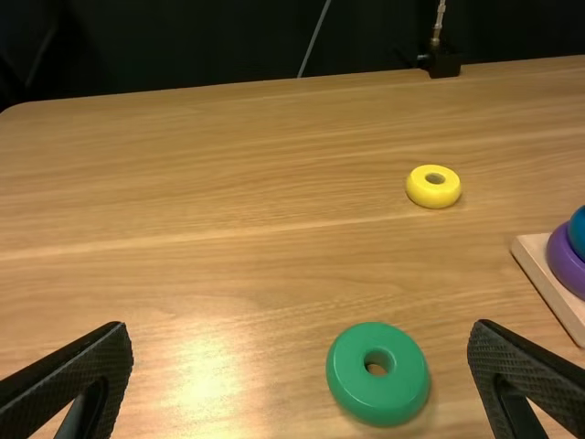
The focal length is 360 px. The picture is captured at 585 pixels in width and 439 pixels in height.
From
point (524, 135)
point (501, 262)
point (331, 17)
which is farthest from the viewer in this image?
point (331, 17)

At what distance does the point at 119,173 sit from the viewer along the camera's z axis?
395mm

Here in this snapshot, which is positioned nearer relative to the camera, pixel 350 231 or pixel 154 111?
pixel 350 231

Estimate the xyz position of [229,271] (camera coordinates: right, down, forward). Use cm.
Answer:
(-5.2, 4.2, 28.0)

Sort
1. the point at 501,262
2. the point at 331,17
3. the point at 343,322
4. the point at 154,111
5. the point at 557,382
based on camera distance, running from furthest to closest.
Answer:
the point at 331,17, the point at 154,111, the point at 501,262, the point at 343,322, the point at 557,382

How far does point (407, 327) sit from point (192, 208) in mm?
219

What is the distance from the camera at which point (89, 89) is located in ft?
2.024

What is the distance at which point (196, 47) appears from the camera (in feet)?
1.946

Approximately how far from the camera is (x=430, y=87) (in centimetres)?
52.7

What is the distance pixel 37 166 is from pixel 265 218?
0.297 m

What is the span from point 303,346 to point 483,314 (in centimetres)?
12.4

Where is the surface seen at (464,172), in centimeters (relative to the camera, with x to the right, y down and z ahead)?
(17.2, -4.6, 36.2)

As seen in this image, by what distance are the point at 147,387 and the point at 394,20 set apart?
640 mm

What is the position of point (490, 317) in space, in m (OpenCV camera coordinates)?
(0.130, 0.067, 0.237)

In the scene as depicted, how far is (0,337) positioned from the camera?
24.6 centimetres

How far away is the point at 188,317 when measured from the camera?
250 millimetres

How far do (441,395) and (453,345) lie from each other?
35 mm

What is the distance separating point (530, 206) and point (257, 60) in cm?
48.4

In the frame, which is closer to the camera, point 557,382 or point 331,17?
point 557,382

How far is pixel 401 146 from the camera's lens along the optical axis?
0.405 metres

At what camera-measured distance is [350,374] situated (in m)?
0.194

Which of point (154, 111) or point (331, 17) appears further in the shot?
point (331, 17)

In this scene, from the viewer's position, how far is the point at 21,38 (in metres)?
0.559
